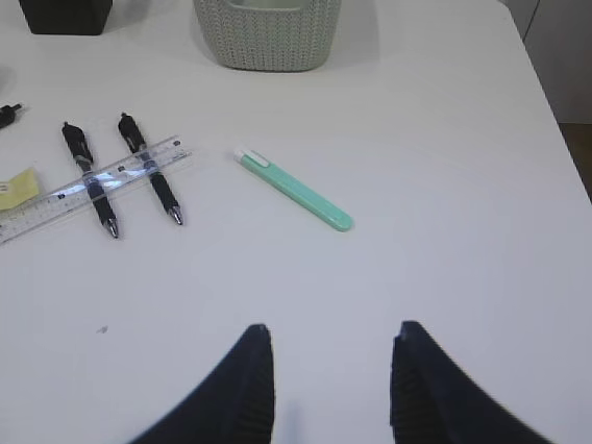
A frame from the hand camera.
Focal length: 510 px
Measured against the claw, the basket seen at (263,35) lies left.
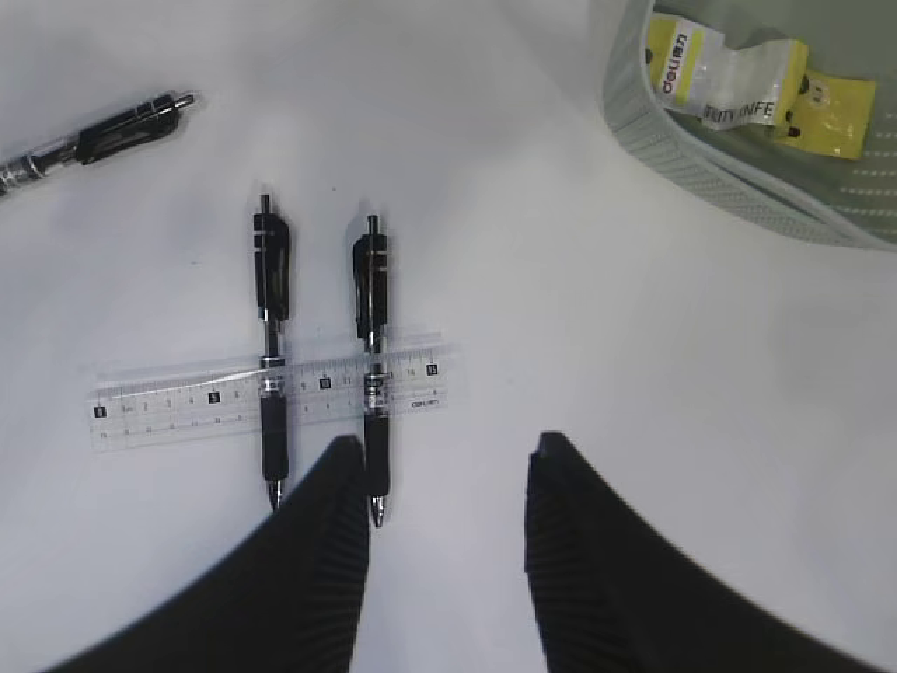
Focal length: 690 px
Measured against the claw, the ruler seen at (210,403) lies left.
